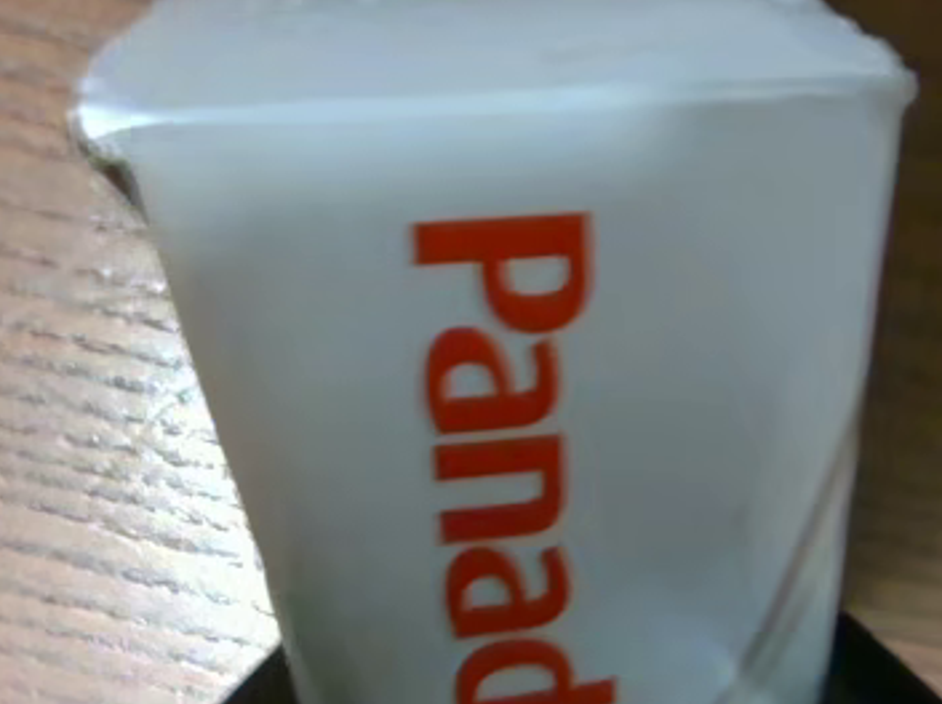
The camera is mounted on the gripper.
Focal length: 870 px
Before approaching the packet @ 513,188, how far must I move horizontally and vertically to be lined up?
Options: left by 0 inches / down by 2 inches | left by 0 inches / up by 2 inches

left by 0 inches / up by 2 inches

